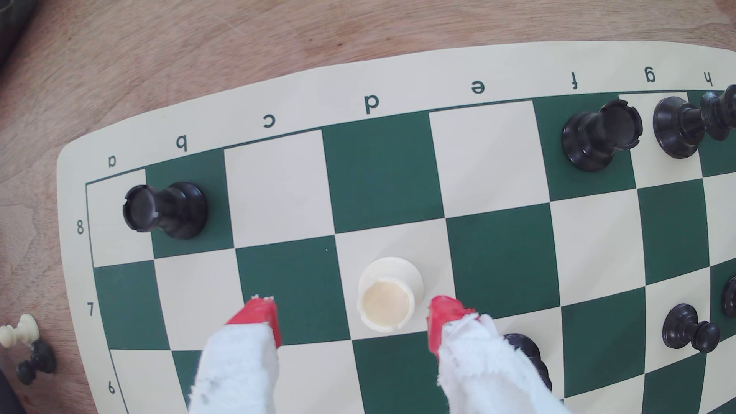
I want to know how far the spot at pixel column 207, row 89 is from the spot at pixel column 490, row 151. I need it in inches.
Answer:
4.3 inches
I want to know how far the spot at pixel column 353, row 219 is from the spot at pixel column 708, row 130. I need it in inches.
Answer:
5.1 inches
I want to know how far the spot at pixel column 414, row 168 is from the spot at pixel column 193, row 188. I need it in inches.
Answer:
3.1 inches
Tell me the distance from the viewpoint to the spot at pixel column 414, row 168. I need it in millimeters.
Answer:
160 millimeters
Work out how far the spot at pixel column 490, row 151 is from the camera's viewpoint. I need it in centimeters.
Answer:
15.8 centimeters
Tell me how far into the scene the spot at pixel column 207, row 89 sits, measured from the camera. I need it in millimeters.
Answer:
165 millimeters
